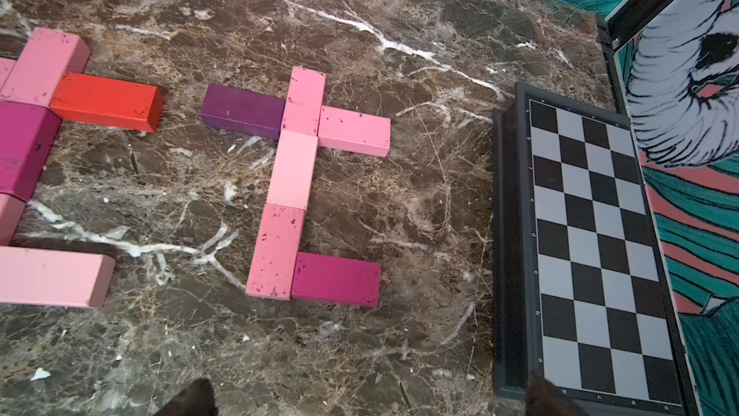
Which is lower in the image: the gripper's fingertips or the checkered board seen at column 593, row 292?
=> the gripper's fingertips
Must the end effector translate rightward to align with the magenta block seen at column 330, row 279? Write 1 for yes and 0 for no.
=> 0
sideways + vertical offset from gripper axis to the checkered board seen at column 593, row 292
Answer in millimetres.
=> 169 mm to the right and 64 mm down
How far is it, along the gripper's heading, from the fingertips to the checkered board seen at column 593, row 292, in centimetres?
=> 12.4 cm
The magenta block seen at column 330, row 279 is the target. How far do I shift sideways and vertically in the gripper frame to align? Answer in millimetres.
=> 27 mm to the left and 45 mm down
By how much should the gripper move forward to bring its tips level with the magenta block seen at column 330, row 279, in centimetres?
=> 11.3 cm
